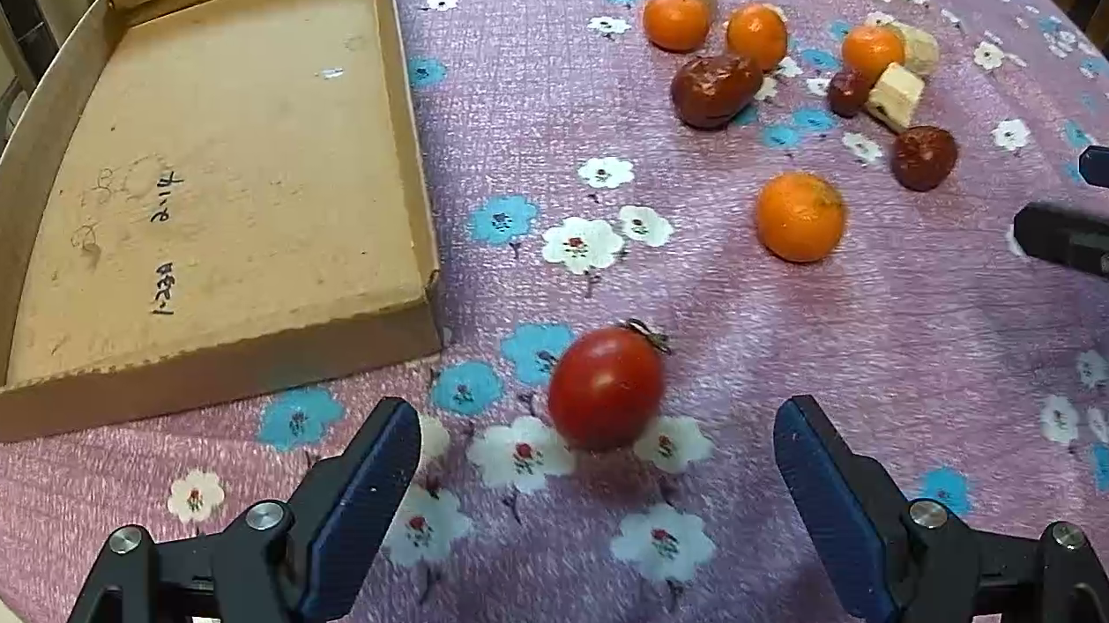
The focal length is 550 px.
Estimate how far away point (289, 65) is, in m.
0.230
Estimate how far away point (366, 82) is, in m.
0.229
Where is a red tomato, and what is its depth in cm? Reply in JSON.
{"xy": [607, 386], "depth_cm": 12.9}
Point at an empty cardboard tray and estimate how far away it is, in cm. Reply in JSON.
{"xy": [209, 174], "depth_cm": 18.3}
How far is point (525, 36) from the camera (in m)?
0.263
